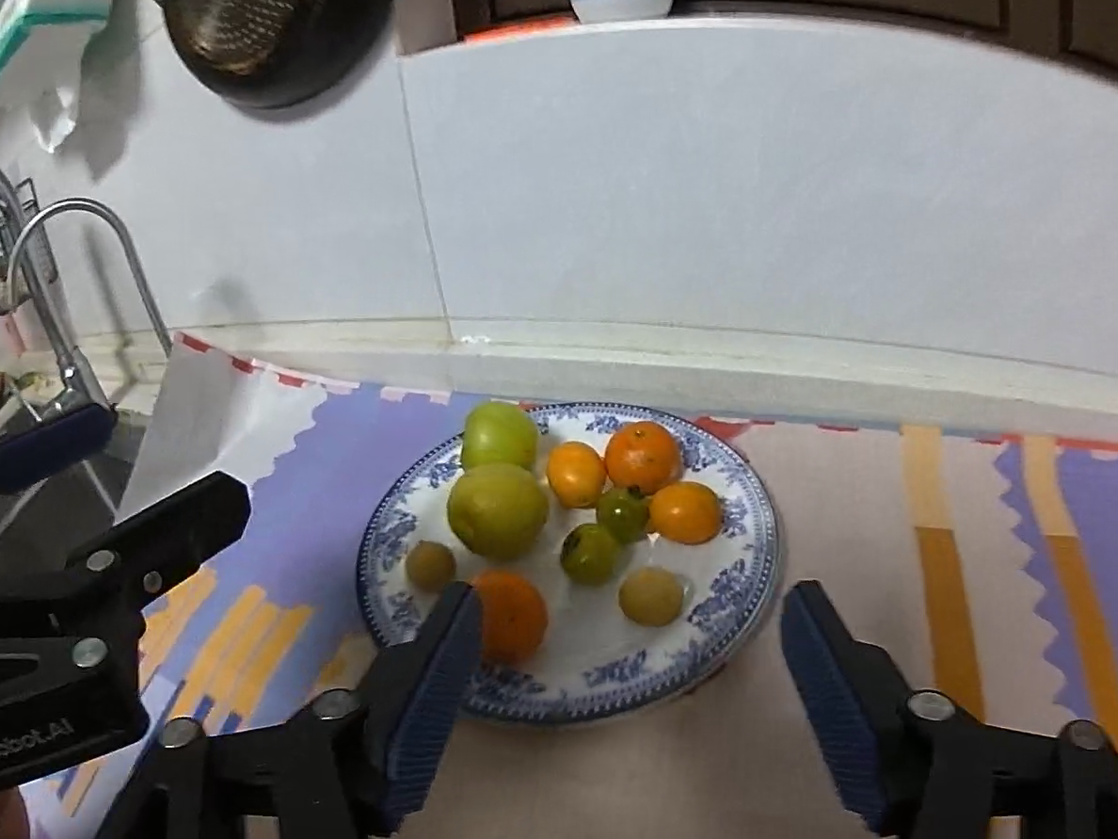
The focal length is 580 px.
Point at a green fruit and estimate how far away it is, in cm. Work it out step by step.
Location: (495, 506)
Endpoints: (453, 487), (539, 530)
Size in pixels = √((539 - 453)² + (530 - 487)²) = 96 px
Physical size ≈ 4.8 cm
Depth = focal length × physical size / size in pixels = 580 × 4.8 / 96 = 29.0 cm
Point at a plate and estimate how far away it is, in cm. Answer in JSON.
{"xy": [595, 667], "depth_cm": 23.3}
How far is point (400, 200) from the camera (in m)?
0.339
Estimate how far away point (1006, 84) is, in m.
0.215
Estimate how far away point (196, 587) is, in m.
0.276
